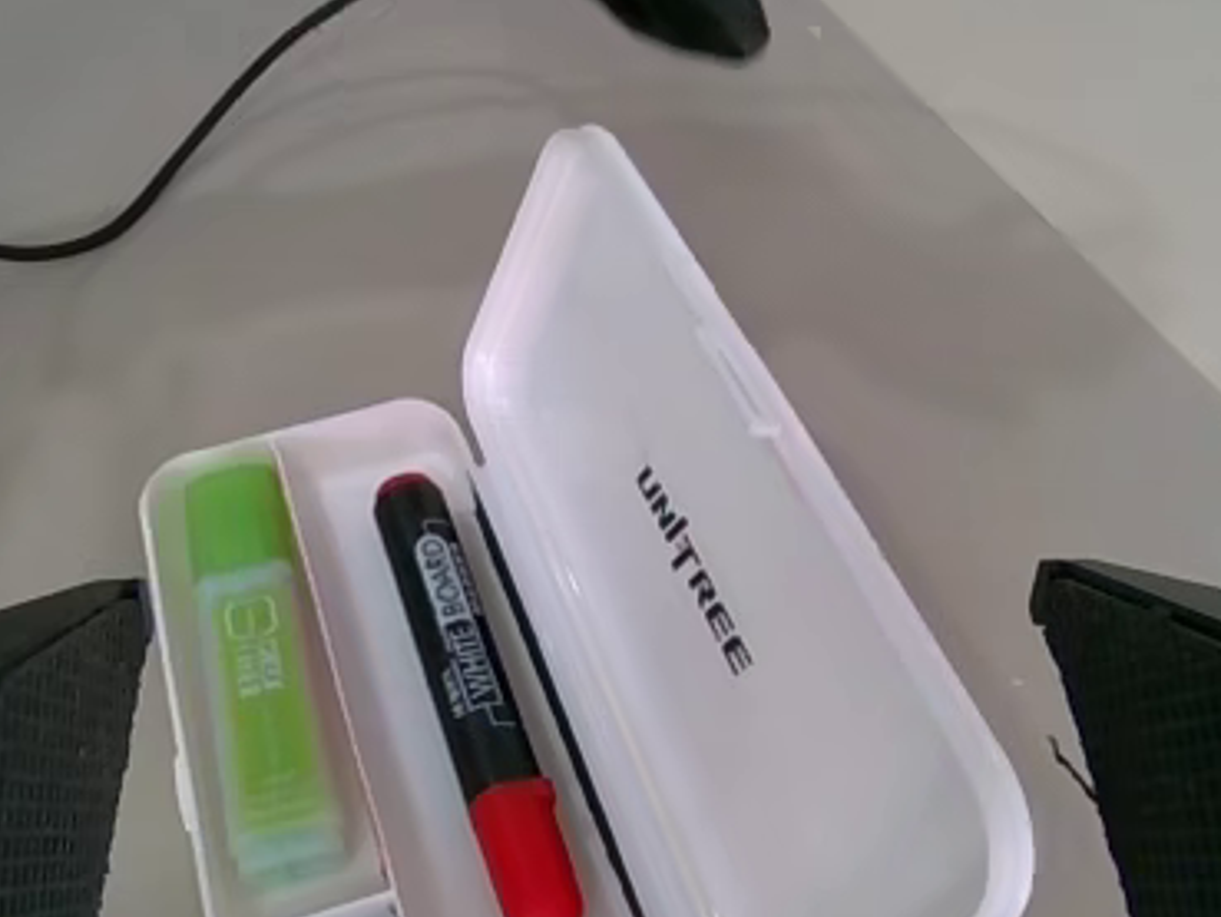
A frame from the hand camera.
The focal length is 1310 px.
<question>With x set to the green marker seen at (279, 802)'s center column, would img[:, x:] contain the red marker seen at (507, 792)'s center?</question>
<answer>yes</answer>
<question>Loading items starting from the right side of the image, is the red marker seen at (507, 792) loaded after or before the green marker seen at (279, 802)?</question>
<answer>before</answer>
